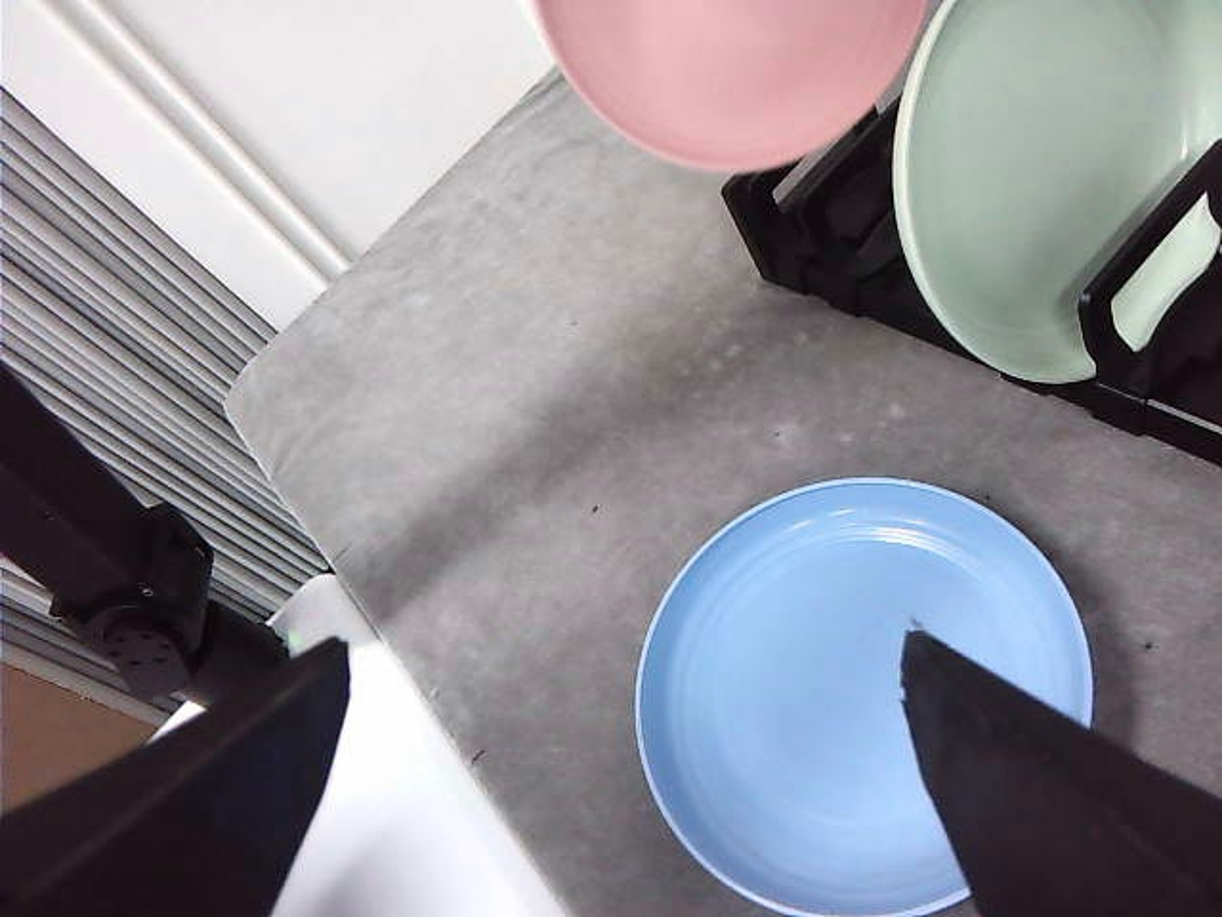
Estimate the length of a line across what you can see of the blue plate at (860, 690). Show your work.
True size ≈ 19.6 cm
Edges: (720, 879), (984, 508)
Size in pixels = √((984 - 720)² + (879 - 508)²) = 455 px
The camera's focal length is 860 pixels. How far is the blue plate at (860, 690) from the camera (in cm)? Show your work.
Depth = focal length · true size / size in pixels = 860 · 19.6 / 455 = 37.0 cm
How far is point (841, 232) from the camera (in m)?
0.521
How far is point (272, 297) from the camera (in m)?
1.540
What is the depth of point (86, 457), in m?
0.457
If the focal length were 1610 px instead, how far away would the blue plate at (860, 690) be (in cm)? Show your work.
Depth = focal length · true size / size in pixels = 1610 · 19.6 / 455 = 69.4 cm
